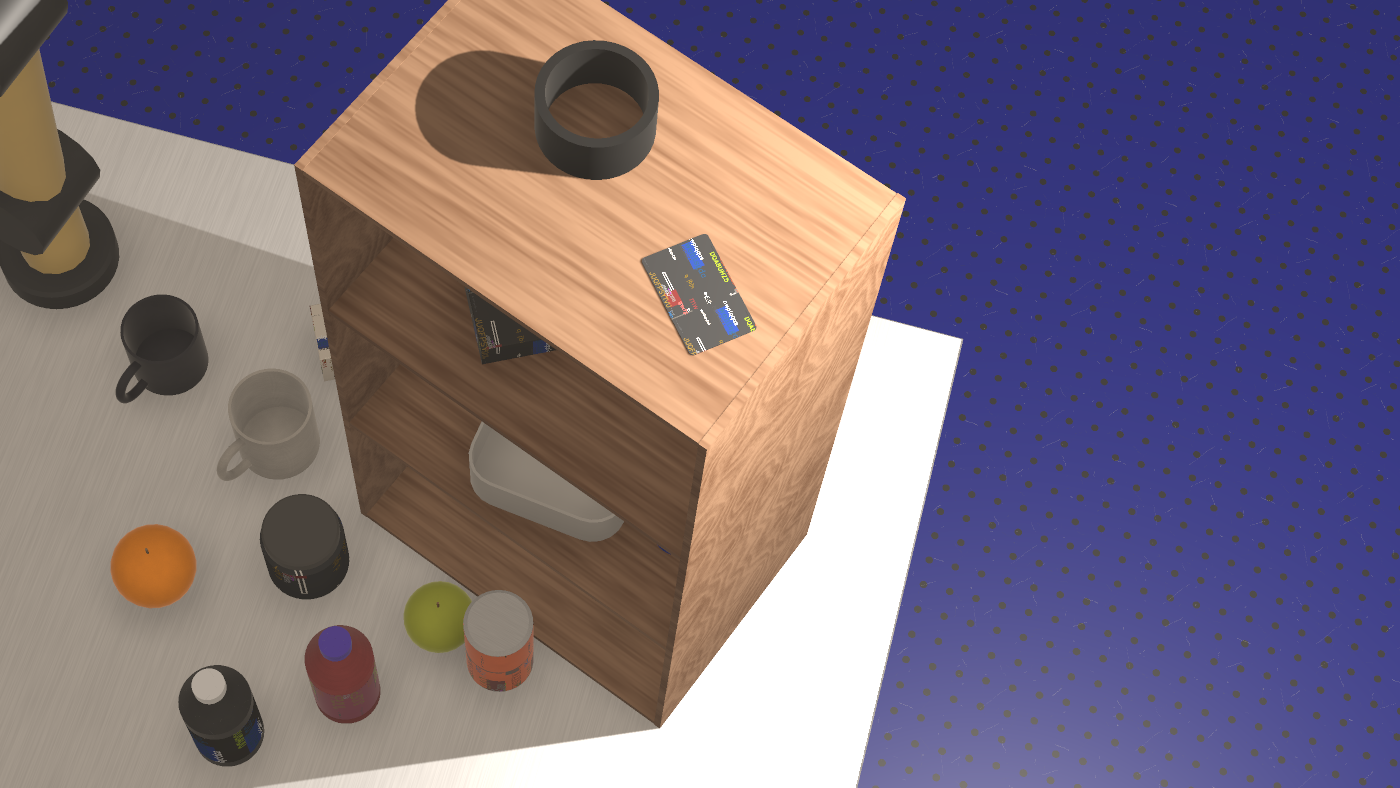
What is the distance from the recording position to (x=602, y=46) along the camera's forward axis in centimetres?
173.8

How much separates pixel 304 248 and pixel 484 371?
63.3 centimetres

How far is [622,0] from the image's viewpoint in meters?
3.499

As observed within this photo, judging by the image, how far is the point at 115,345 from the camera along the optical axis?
244.5 cm

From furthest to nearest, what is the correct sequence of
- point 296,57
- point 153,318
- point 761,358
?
point 296,57, point 153,318, point 761,358

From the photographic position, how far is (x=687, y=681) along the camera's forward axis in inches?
89.95

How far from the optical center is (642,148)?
1.737 meters

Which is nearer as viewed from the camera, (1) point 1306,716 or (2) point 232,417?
(2) point 232,417

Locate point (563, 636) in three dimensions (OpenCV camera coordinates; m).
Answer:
(-0.136, 0.241, 2.339)

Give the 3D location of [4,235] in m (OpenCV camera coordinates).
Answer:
(-0.692, -0.158, 2.343)

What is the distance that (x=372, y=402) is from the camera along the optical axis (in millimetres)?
2173

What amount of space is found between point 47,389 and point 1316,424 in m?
1.760

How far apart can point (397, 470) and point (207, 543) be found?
20.3cm

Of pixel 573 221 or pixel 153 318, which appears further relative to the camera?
pixel 153 318

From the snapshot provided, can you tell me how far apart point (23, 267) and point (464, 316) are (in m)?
0.700

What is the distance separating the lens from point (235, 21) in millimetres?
3442

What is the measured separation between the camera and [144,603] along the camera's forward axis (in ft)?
7.507
